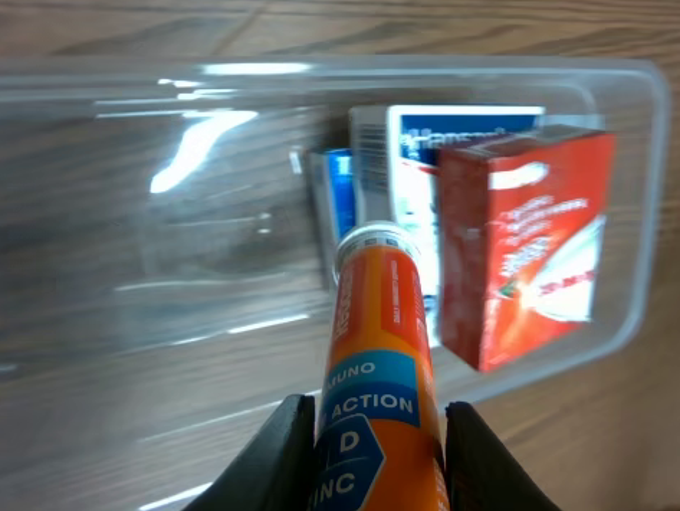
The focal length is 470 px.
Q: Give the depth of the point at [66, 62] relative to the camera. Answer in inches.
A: approximately 7.8 in
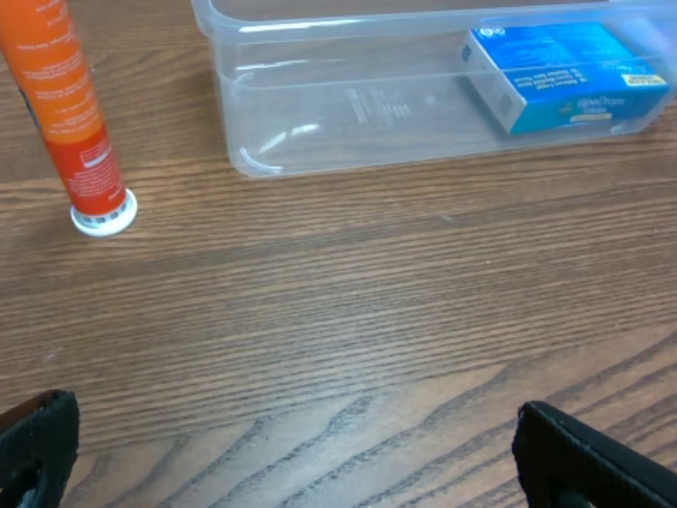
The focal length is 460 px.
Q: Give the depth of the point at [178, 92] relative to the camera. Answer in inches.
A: approximately 12.1 in
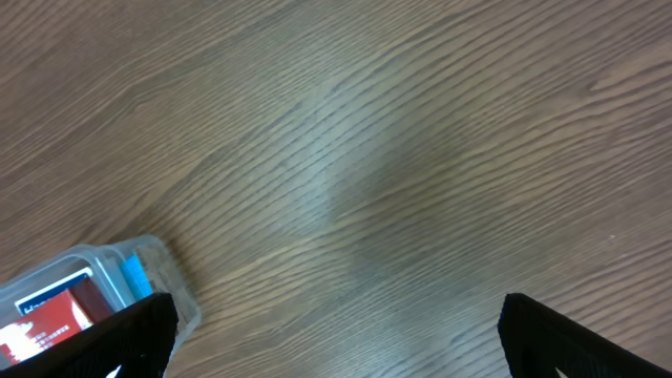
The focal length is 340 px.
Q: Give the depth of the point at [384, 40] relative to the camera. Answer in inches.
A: approximately 12.9 in
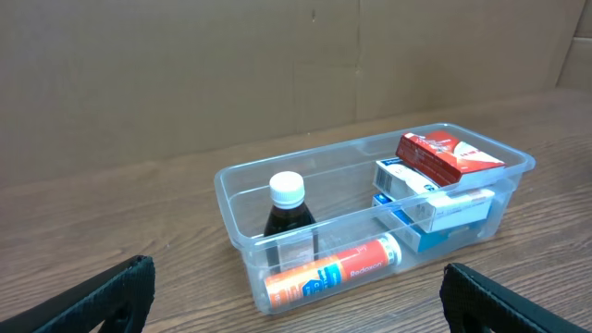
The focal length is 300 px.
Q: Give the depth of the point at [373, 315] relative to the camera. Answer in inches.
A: approximately 10.6 in
